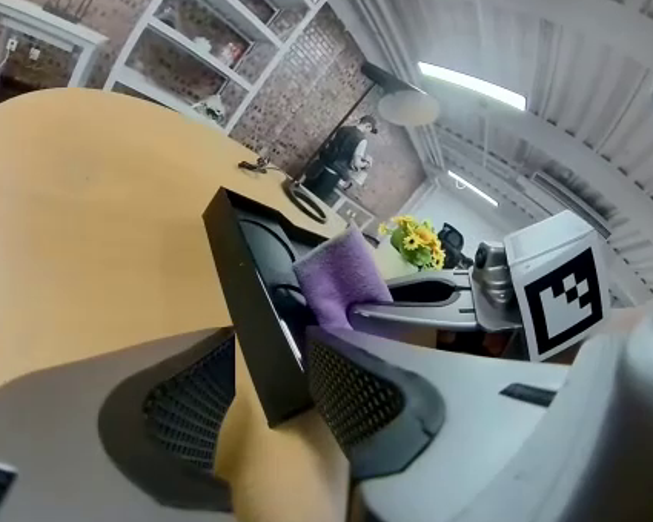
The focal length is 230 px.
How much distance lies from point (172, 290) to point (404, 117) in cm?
65.9

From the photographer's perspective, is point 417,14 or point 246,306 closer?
point 246,306

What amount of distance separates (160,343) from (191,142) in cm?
49.6

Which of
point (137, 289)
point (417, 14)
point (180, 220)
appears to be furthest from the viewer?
point (417, 14)

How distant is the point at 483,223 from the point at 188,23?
5.83 metres

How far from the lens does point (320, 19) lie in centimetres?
163.9

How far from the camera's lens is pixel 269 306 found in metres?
0.16

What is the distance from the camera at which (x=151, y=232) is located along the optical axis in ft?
0.57

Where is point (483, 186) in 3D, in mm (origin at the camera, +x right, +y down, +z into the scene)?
(3437, -1421, 4576)

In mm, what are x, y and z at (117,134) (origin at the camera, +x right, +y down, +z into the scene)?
(-303, -175, 219)

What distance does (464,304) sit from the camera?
0.17 metres

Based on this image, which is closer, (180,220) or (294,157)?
(180,220)

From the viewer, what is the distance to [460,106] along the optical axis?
9.848 ft

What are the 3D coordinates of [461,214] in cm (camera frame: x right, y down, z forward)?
(297.2, -89.7, 485.9)

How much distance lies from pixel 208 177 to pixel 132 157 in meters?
0.14

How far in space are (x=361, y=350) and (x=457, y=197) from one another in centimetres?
583.9

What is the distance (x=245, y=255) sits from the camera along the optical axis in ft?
0.61

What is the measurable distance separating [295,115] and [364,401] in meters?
2.88

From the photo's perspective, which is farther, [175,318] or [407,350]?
[175,318]

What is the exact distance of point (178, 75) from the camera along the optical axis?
4.372ft

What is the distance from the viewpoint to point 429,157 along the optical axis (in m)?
4.67

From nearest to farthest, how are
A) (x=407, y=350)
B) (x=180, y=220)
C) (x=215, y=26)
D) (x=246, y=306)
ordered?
1. (x=407, y=350)
2. (x=246, y=306)
3. (x=180, y=220)
4. (x=215, y=26)

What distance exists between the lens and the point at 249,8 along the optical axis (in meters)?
1.21
